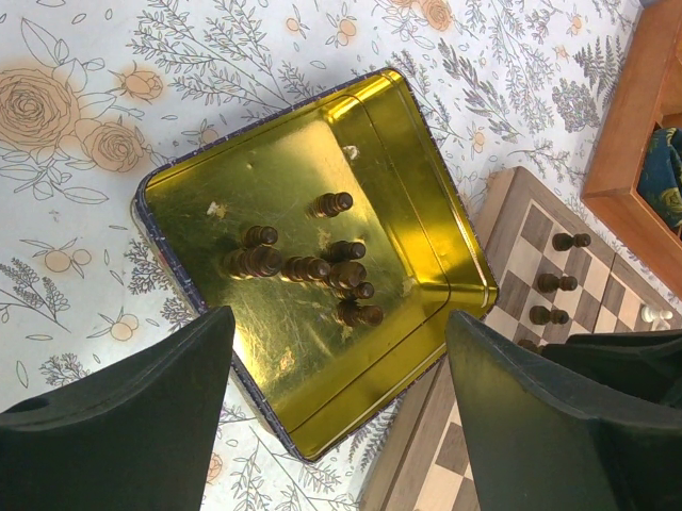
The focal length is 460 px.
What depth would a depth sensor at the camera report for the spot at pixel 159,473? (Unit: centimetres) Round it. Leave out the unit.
9
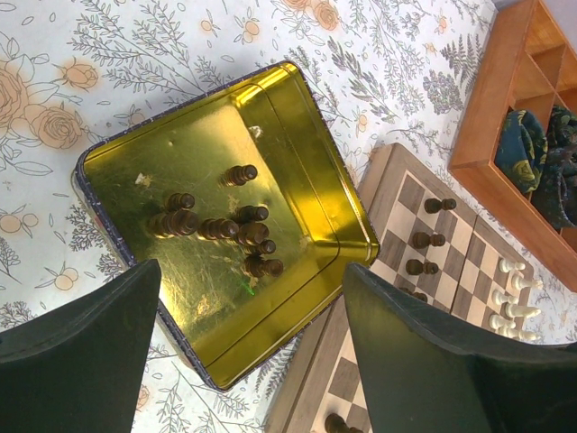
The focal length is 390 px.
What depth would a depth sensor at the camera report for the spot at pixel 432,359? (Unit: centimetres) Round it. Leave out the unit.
8
